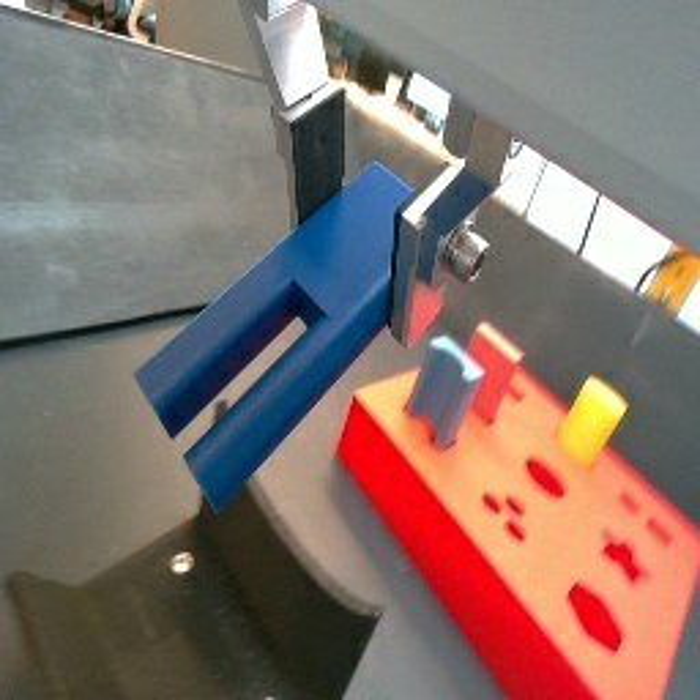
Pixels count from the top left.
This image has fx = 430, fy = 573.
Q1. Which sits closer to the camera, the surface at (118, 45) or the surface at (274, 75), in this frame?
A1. the surface at (274, 75)

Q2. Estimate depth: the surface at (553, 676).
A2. around 240 mm

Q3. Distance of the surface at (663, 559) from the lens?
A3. around 327 mm

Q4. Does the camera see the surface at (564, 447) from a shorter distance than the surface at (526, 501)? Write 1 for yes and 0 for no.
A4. 0

